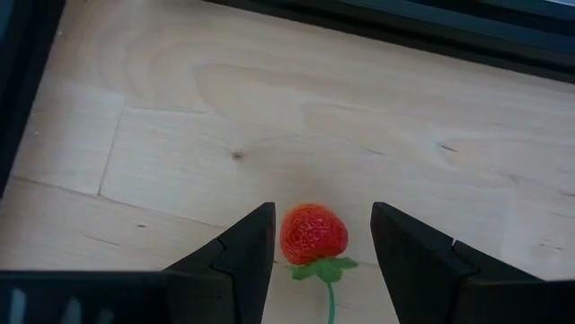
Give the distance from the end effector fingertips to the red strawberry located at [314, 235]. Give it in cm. 0.7 centimetres
